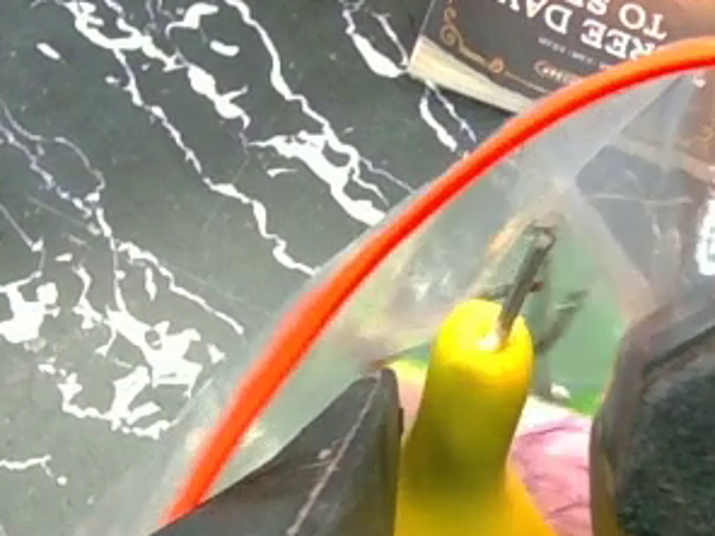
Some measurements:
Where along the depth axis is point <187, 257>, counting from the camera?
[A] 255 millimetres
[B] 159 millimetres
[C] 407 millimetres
C

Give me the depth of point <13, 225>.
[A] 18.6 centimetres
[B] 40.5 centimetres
B

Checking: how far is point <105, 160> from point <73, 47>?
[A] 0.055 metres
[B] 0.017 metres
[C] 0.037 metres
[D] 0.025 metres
A

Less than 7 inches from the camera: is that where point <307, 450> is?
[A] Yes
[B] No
A

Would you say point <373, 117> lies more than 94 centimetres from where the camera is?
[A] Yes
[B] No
B

